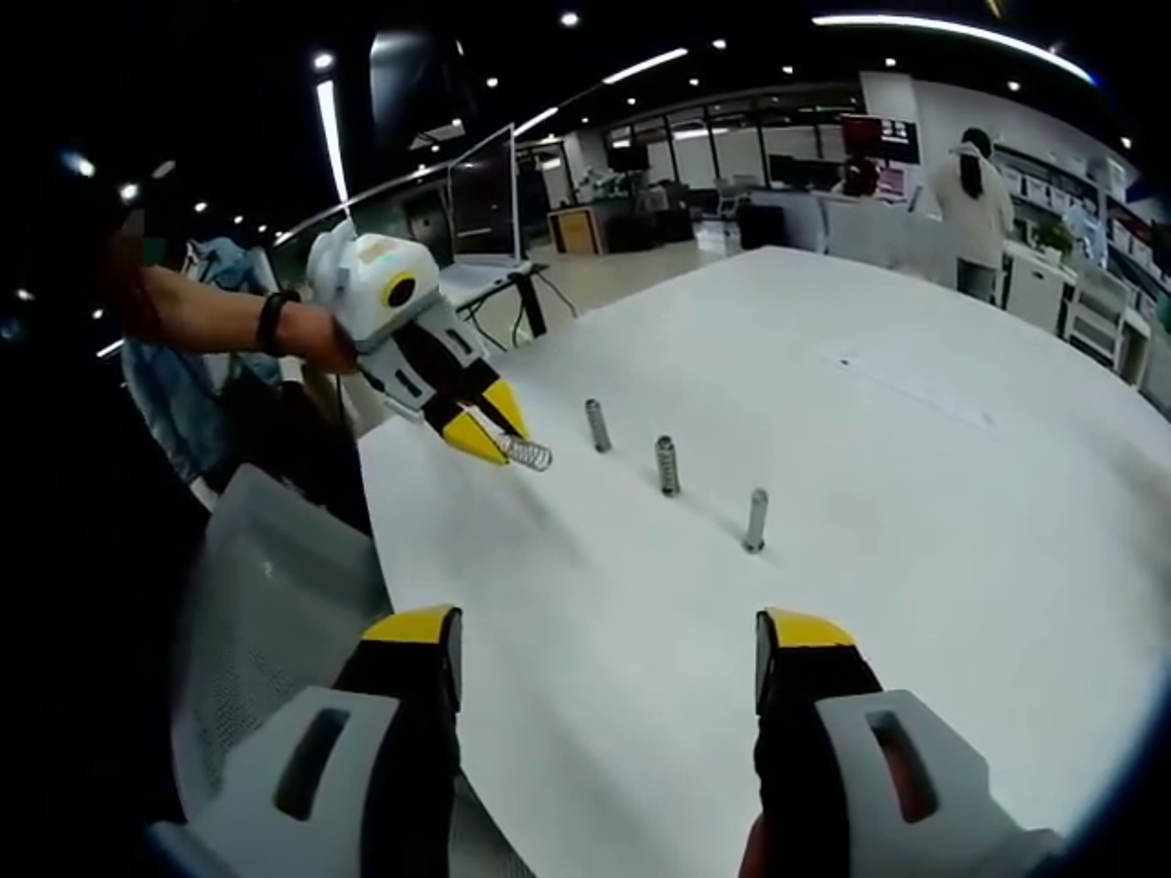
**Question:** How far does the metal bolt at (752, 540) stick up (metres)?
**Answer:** 0.055 meters

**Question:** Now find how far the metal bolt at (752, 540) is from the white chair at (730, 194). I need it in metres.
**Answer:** 5.909 meters

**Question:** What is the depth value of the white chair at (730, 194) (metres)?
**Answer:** 4.506 meters

